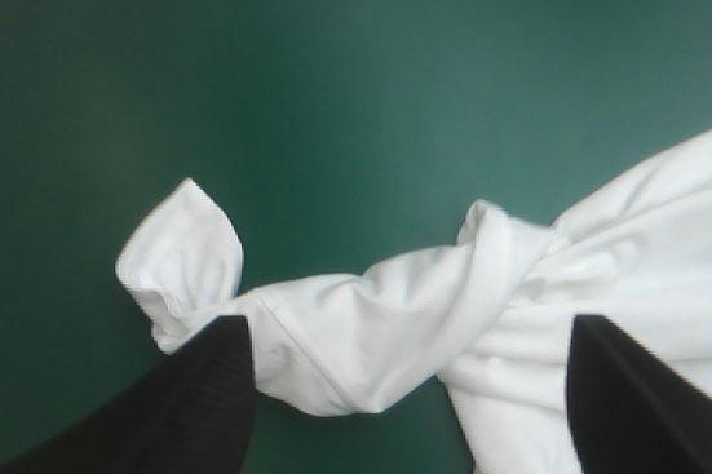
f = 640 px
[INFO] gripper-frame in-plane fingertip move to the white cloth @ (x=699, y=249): Right: 144 millimeters / down: 67 millimeters
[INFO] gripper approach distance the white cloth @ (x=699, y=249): 184 millimeters
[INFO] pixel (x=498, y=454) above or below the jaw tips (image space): Below
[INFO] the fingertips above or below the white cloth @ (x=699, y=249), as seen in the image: Below
